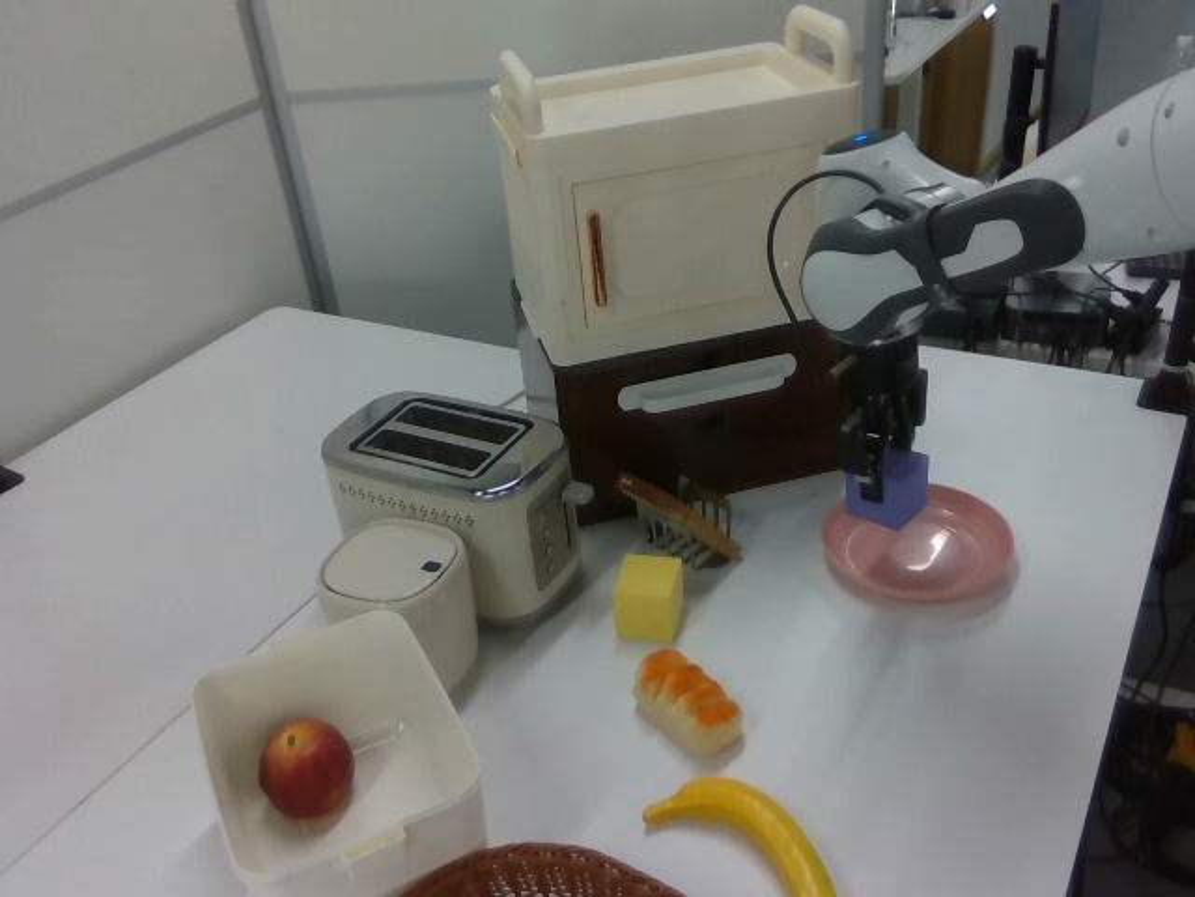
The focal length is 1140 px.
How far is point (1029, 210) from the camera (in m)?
0.744
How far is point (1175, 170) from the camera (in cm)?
67.7
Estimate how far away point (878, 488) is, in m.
1.123
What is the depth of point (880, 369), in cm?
105.2
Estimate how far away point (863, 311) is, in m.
0.884
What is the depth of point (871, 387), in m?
1.065
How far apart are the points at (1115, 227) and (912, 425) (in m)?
0.432
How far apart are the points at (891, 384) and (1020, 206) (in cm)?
32.7
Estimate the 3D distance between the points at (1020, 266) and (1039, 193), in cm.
5.2
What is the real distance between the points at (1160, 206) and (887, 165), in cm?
28.5
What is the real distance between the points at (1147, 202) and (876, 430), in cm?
42.1
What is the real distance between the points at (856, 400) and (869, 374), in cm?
3.4
